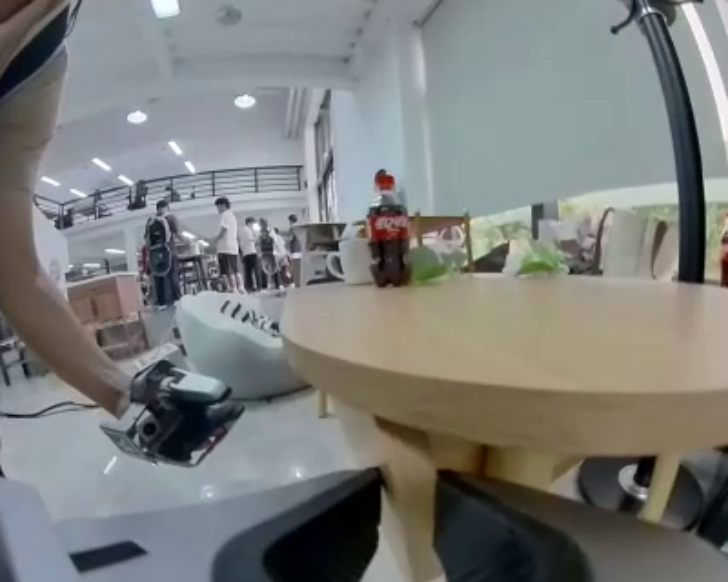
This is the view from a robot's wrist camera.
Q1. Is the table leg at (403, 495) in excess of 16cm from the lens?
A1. no

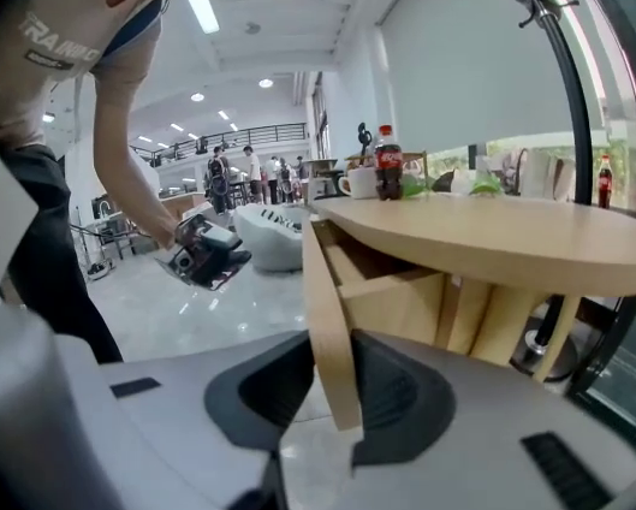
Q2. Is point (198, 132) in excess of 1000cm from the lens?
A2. no

